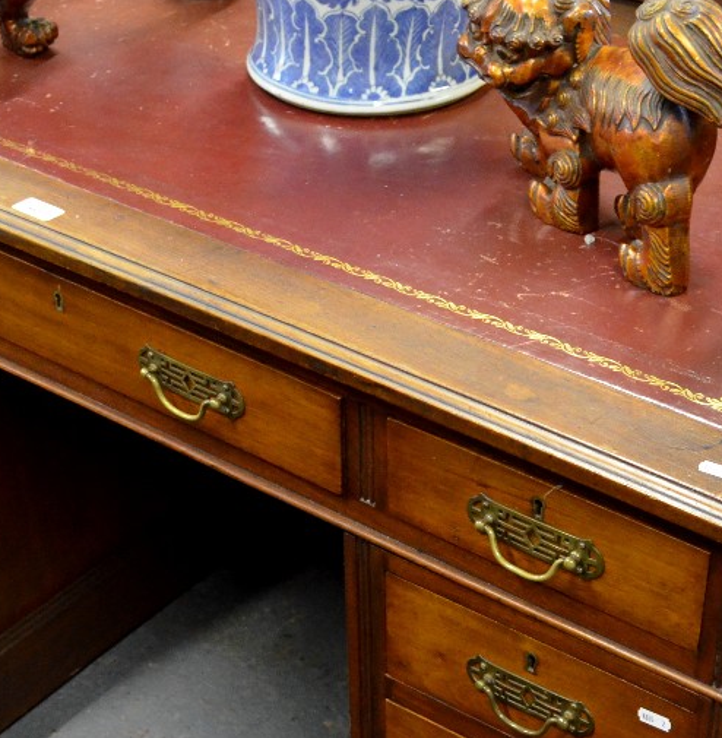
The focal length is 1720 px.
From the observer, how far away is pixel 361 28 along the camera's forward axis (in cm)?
165

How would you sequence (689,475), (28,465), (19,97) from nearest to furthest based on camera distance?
(689,475), (19,97), (28,465)

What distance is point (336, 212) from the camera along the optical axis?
1534 millimetres

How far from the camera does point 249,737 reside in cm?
221

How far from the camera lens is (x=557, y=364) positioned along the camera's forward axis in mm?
1318

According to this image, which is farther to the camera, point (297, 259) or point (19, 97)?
point (19, 97)

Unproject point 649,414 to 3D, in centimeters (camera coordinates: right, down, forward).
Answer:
(21, 3, 126)

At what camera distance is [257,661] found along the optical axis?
2.34 metres

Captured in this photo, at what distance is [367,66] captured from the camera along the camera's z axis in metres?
1.67

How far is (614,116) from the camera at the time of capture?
1.37 m

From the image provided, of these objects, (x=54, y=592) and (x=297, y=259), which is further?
(x=54, y=592)

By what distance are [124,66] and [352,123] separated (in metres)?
0.28

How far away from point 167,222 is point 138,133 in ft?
0.61

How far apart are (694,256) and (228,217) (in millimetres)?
403

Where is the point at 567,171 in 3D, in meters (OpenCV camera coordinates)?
(0.17, -0.16, 1.44)

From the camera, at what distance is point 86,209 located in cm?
155

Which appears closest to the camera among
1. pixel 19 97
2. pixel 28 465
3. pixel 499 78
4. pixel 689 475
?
pixel 689 475

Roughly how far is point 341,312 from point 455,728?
0.40 metres

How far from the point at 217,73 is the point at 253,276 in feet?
1.37

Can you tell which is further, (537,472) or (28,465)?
(28,465)

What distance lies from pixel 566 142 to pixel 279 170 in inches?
10.4

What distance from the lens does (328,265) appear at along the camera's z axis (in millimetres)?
1455

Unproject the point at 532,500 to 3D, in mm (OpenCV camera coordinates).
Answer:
(130, 100, 1313)
